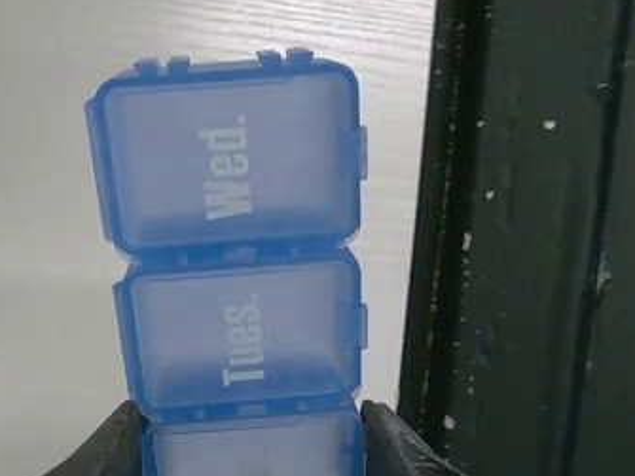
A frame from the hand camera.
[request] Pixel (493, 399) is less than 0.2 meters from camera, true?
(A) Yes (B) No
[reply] B
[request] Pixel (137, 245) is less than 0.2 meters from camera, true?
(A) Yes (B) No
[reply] A
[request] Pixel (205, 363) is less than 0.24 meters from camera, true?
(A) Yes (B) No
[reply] A
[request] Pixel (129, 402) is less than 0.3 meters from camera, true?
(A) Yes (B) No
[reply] A
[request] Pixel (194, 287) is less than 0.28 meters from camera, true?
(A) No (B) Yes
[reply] B
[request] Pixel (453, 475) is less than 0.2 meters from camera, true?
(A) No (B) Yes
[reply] B
